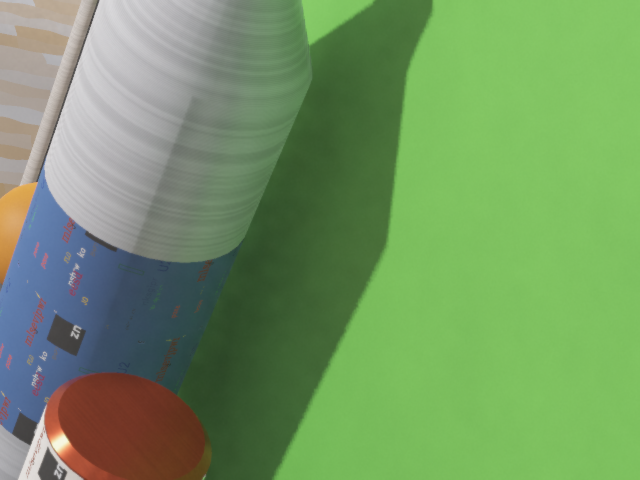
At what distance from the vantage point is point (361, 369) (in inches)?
28.89

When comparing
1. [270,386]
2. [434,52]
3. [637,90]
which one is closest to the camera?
[637,90]

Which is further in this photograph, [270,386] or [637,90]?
[270,386]

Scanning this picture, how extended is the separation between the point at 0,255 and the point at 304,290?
0.196 meters

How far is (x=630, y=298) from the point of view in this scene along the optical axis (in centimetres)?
60.1

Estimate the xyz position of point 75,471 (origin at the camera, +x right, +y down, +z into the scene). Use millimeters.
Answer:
(-89, 85, 672)

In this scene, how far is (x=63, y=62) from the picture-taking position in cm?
196.4

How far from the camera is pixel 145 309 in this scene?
29.17 inches

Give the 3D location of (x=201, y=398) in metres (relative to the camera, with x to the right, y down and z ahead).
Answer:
(-0.055, 0.073, 0.845)

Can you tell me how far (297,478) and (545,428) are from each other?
0.547ft

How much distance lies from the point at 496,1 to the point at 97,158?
6.55 inches

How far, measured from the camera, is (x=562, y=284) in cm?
63.0

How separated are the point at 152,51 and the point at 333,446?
0.183 metres

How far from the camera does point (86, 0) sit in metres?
1.918

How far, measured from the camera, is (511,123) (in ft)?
2.140

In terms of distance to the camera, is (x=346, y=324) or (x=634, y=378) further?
(x=346, y=324)

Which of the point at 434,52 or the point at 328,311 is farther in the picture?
the point at 328,311

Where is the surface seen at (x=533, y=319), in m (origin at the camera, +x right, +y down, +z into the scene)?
(0.075, 0.028, 0.643)

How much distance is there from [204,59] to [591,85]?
0.487 ft

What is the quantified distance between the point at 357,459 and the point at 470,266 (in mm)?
109

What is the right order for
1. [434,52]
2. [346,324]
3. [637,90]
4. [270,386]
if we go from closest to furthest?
[637,90]
[434,52]
[346,324]
[270,386]

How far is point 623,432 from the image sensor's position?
60.4 cm

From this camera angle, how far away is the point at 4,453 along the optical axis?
79.4 cm
